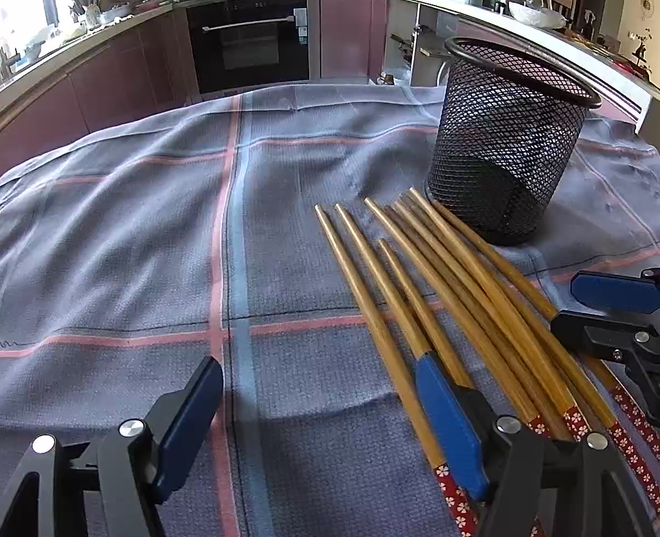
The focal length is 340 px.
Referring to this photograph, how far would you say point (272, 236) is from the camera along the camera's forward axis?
17.0cm

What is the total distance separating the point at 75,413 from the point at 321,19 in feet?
7.434

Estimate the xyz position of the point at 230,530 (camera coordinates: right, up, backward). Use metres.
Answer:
(-0.033, -0.089, -0.084)

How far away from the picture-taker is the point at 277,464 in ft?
0.332

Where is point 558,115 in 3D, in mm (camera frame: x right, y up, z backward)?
(103, 68, -112)

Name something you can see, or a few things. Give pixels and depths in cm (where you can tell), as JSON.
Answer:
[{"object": "built-in oven", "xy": [251, 36], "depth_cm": 168.9}, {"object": "upright black mesh basket", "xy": [507, 150]}, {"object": "grey-blue cloth", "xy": [99, 248], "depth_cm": 16.0}]

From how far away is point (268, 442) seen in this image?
4.17 inches

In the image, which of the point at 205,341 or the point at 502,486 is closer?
the point at 502,486

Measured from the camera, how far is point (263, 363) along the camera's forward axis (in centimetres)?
12.6

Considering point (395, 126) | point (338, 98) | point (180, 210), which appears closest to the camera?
point (180, 210)

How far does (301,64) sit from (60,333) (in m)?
2.261

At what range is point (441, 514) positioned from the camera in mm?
89

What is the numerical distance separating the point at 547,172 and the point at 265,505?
19.1 cm

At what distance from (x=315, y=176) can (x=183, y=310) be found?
11.6 centimetres

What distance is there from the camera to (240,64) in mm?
1835

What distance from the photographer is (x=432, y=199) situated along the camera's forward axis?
7.55 inches

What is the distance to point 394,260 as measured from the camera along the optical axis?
0.161 metres

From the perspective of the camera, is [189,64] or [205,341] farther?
[189,64]
